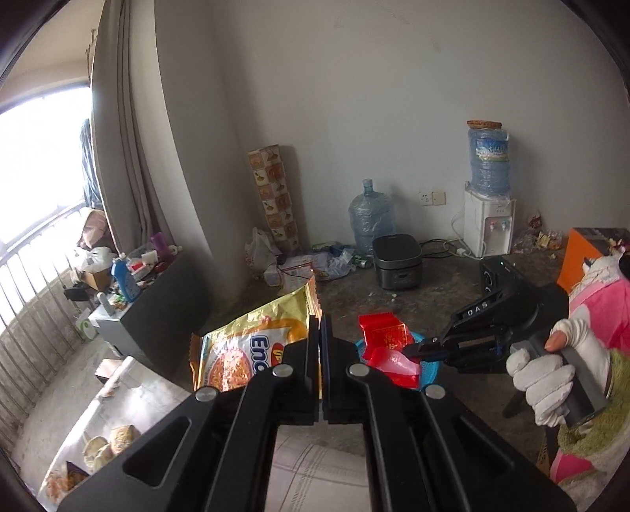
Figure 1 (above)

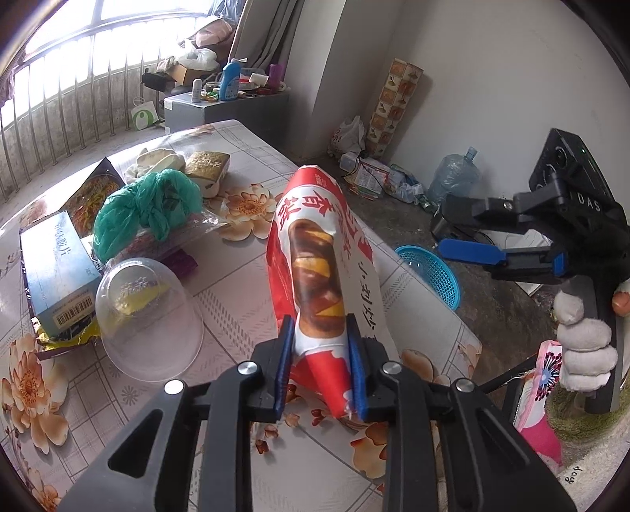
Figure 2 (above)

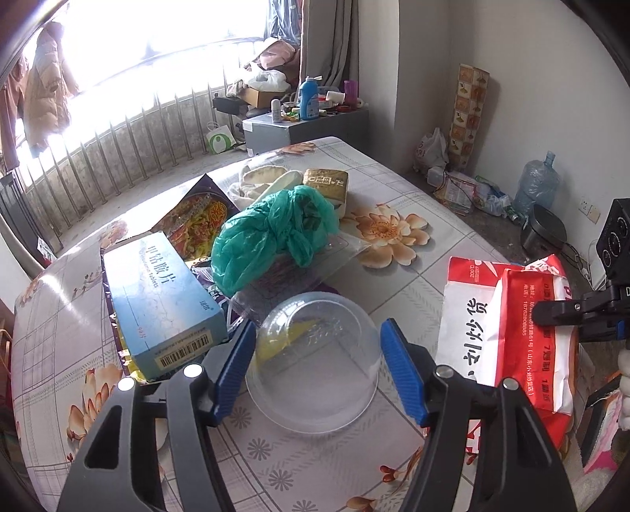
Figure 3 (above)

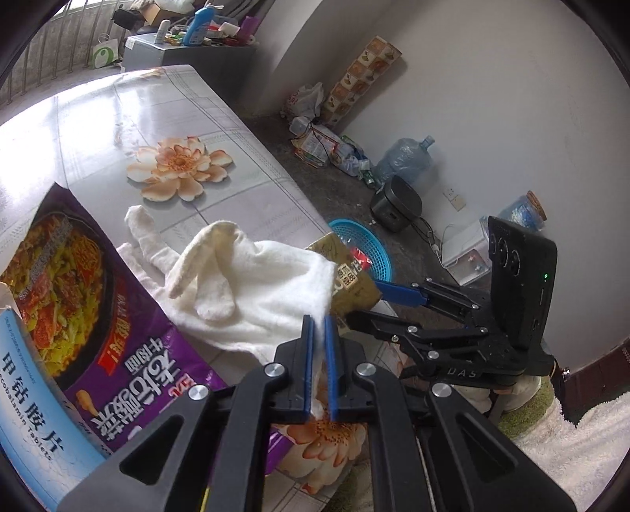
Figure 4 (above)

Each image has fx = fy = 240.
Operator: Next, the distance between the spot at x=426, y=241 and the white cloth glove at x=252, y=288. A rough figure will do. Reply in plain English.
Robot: Estimated: 157cm.
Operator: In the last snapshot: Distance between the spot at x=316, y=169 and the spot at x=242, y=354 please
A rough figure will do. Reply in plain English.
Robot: 119cm
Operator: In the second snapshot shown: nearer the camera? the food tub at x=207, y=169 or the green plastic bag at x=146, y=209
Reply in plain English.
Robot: the green plastic bag
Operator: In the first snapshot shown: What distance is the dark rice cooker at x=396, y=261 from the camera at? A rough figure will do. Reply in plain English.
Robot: Close to 106cm.
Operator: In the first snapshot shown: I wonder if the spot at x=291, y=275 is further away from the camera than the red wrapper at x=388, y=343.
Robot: yep
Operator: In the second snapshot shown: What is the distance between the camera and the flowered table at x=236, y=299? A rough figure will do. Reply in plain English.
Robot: 19cm from the camera.
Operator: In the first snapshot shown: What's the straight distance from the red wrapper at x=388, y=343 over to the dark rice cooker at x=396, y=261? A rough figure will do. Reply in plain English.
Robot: Roughly 87cm.
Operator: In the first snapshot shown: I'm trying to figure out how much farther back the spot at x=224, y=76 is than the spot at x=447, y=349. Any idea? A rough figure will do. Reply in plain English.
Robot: That's about 102cm.
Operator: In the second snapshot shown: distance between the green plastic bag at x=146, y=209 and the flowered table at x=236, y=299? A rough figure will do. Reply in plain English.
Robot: approx 11cm
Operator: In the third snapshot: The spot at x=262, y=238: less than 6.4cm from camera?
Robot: nope
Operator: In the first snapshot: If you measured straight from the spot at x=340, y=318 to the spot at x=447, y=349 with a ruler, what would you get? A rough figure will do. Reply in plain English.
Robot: The distance is about 92cm.
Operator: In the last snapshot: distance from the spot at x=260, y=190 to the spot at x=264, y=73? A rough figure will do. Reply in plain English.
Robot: Looks like 121cm.
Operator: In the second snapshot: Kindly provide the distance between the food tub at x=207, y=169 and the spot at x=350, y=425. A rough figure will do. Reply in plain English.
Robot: About 29cm, straight-line.
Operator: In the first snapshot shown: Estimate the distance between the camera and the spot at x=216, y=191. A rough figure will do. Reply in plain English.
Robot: About 128cm.
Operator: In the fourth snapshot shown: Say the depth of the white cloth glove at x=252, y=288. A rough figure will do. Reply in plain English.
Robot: Maybe 15cm.
